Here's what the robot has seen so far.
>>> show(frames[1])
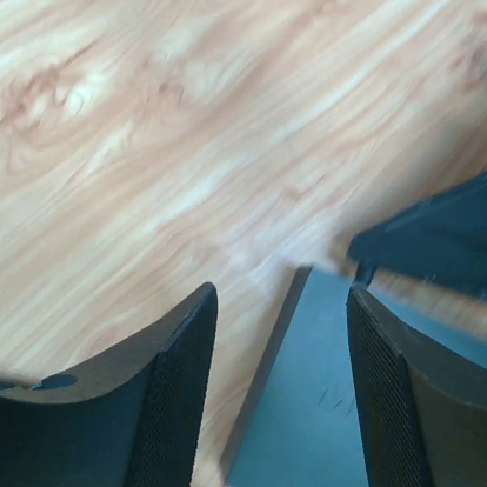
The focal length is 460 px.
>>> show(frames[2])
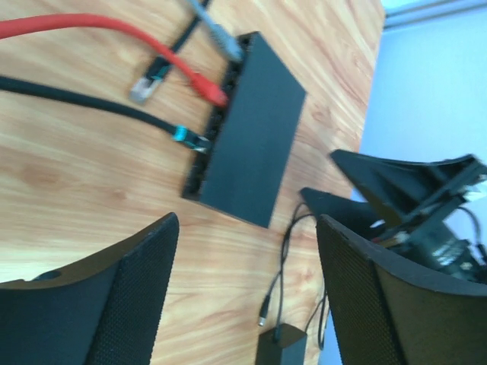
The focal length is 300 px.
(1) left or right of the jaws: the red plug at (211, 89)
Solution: left
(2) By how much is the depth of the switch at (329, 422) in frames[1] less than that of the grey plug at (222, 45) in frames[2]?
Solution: 5 centimeters
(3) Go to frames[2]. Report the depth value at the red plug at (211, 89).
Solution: 24 centimeters
